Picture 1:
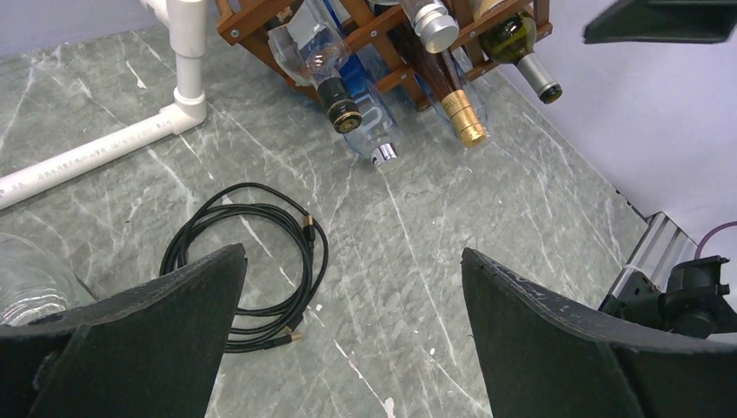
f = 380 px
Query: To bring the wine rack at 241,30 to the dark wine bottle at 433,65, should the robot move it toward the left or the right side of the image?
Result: Right.
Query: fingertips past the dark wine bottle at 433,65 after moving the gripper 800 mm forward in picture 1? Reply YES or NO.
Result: YES.
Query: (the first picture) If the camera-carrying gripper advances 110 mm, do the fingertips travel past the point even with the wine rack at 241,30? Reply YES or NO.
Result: NO.
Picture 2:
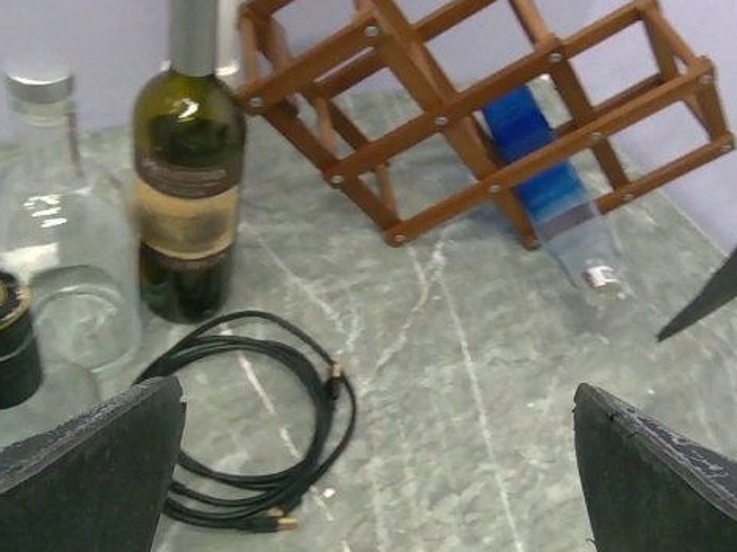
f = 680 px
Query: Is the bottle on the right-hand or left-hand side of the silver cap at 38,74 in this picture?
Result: Right.
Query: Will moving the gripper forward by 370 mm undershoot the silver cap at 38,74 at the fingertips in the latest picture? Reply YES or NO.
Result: NO.
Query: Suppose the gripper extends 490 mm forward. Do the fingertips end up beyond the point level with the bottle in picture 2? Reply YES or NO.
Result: YES.
